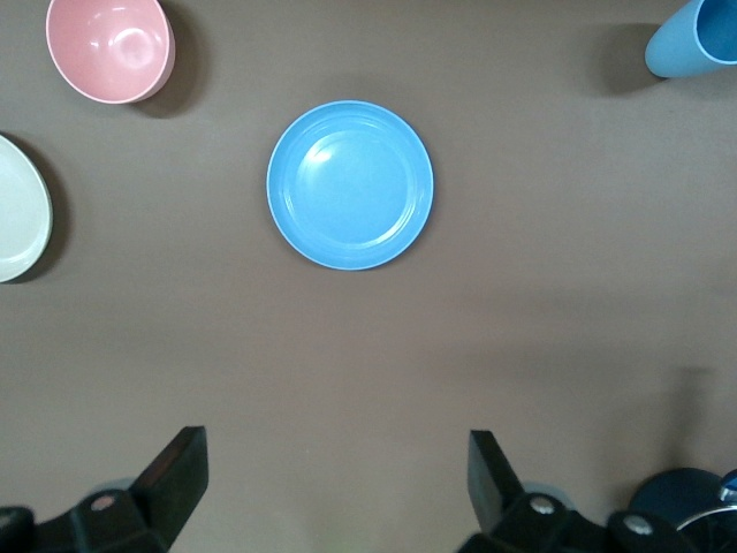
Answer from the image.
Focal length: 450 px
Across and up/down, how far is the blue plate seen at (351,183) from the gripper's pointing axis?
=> left by 9 mm and up by 130 mm
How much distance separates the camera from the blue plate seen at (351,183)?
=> 547 mm
